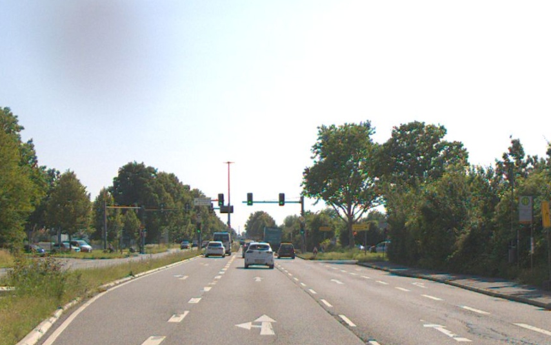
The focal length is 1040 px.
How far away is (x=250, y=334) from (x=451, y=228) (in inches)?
1611

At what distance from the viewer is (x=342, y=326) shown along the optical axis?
19.2 meters

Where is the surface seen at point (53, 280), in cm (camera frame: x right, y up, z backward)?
(-543, -250, -2540)

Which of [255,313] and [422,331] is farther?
[255,313]

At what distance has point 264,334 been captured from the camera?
1753cm

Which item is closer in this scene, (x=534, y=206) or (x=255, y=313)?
(x=255, y=313)

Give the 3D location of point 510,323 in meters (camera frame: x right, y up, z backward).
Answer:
(4.75, -2.91, -20.93)

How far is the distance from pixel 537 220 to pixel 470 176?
17.1 metres

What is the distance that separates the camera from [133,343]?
16019 millimetres

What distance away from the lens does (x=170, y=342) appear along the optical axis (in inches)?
633

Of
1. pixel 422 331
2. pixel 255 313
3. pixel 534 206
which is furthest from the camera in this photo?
pixel 534 206

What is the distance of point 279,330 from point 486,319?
18.4 ft

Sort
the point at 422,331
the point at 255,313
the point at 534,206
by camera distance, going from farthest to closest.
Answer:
1. the point at 534,206
2. the point at 255,313
3. the point at 422,331

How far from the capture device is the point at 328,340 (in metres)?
16.7

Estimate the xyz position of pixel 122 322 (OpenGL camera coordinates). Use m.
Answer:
(-2.85, -2.67, -19.34)

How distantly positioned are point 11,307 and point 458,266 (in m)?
38.0

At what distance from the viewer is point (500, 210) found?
1943 inches

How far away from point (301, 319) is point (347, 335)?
3511mm

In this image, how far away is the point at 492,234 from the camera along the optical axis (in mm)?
49903

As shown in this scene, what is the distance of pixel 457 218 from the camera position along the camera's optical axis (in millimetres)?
58599

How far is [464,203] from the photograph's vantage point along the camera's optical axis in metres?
58.5

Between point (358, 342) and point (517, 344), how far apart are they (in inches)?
108
